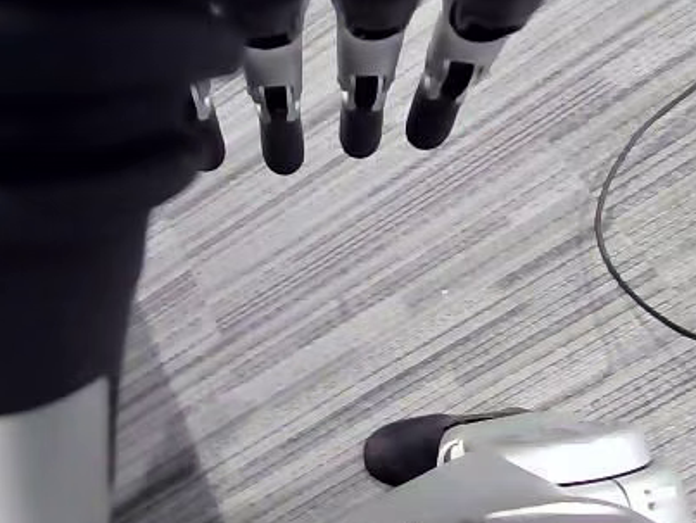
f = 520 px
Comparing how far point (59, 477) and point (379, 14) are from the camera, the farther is point (379, 14).
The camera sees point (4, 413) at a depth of 5.1 cm.
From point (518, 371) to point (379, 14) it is 53.3 cm.
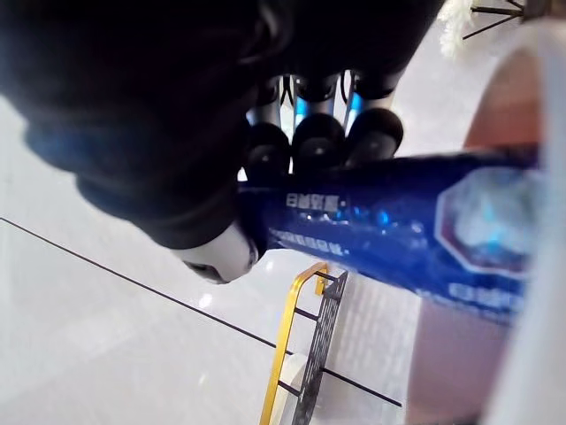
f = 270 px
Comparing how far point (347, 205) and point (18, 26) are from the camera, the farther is point (347, 205).
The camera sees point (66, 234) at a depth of 71.3 cm.
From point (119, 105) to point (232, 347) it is 60.2 cm.
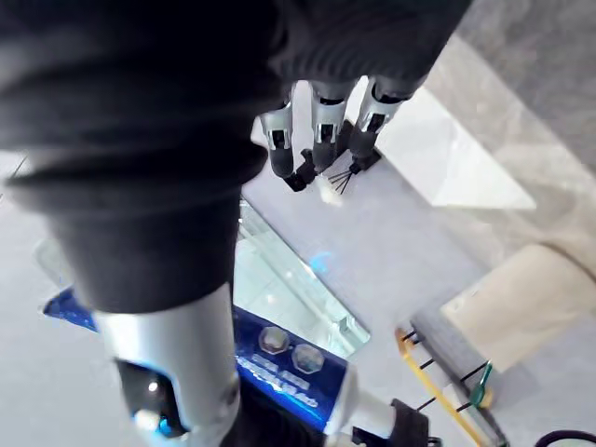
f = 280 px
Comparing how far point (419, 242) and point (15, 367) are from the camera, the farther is point (15, 367).
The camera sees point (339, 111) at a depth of 12.3 cm.
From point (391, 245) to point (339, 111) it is 60.4 cm.
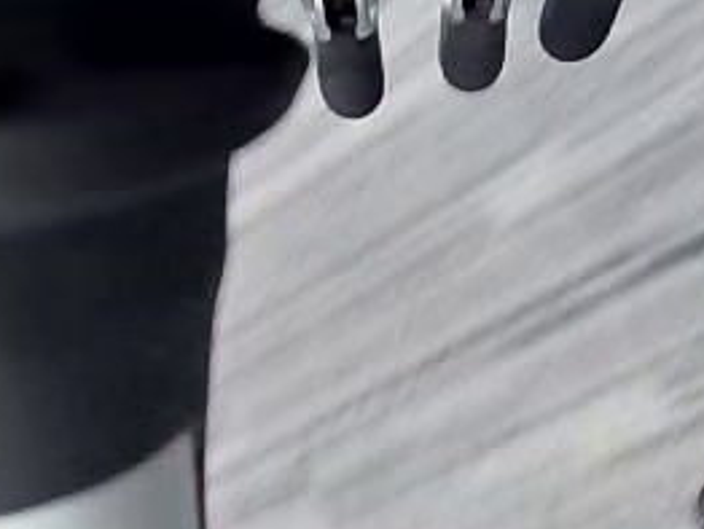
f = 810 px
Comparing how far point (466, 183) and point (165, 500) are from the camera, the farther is point (466, 183).
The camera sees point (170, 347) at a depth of 7.8 cm.
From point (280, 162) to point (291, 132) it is 2.3 cm.
